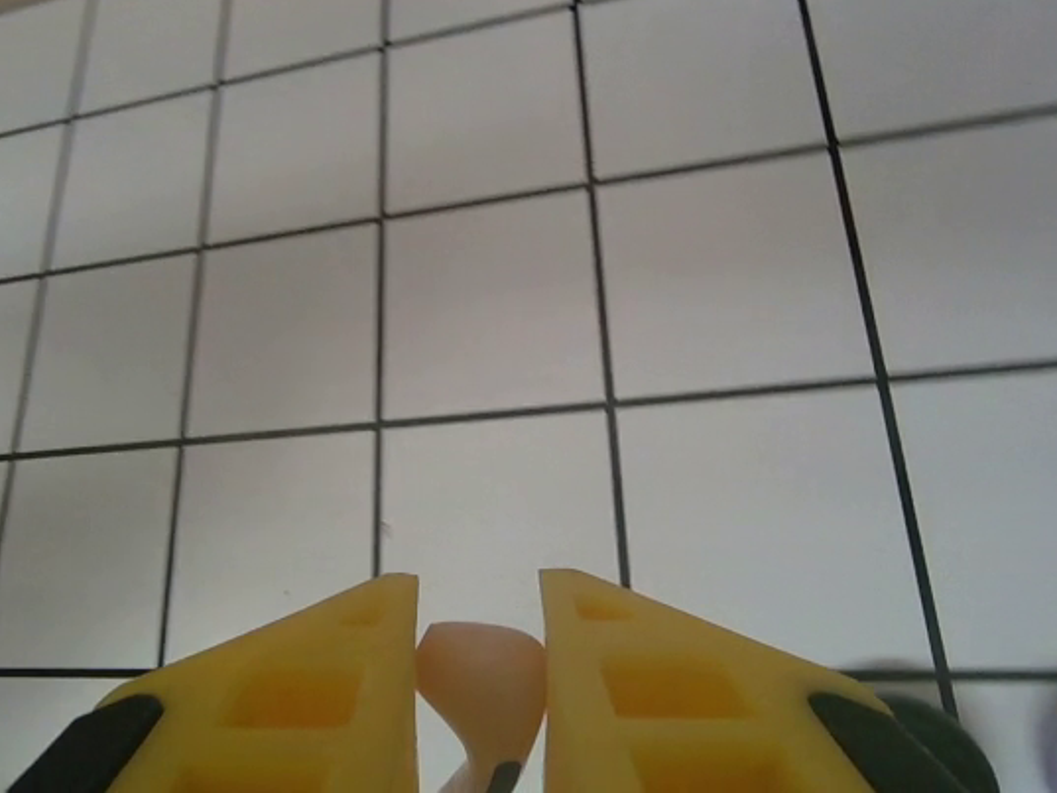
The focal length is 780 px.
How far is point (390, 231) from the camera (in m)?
0.368
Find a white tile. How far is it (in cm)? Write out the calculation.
Position in the image: (493, 329)
Edges: (387, 314), (595, 295)
Apparent size = √((595 − 387)² + (314 − 295)²) = 209 px
Physical size ≈ 9.4 cm
Depth = focal length × physical size ÷ apparent size = 780 × 9.4 ÷ 209 = 35.1 cm
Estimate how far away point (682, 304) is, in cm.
31.6
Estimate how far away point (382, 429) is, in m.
0.336
